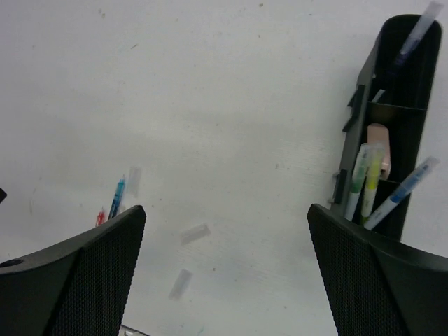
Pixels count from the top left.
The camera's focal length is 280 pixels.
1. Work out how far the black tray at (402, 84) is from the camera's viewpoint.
That's 0.286 m.
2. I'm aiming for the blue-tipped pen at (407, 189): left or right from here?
Pretty sure it's right.
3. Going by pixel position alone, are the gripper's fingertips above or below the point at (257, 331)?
In the frame, the gripper's fingertips are above the point at (257, 331).
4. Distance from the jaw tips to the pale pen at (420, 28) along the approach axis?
Approx. 0.175 m.
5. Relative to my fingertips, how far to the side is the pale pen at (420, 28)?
0.173 m to the right.
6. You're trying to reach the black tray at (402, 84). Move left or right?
Hmm, right.
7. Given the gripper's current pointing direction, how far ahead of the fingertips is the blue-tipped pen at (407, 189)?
Approximately 0.056 m.
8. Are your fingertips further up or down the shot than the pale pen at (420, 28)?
The fingertips are further down in the shot.
